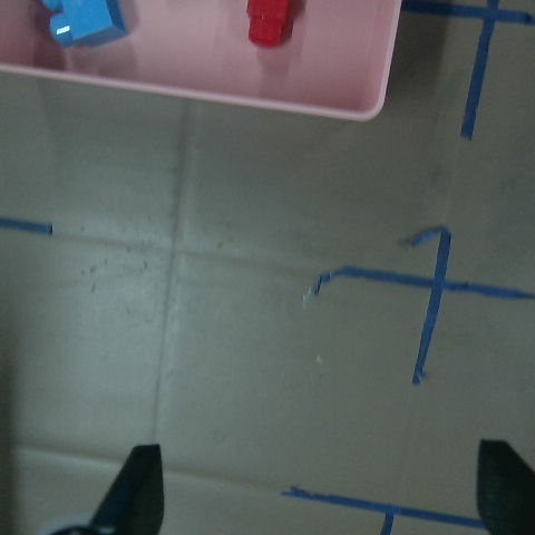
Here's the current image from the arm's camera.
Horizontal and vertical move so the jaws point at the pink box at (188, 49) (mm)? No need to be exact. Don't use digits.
Left ninety-two millimetres / up two hundred sixteen millimetres
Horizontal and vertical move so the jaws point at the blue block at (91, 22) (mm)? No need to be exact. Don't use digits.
Left one hundred sixty-eight millimetres / up two hundred twenty-nine millimetres
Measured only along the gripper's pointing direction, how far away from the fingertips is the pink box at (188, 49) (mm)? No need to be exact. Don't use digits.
Three hundred twenty-four millimetres
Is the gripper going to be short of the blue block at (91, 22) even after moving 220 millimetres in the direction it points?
Yes
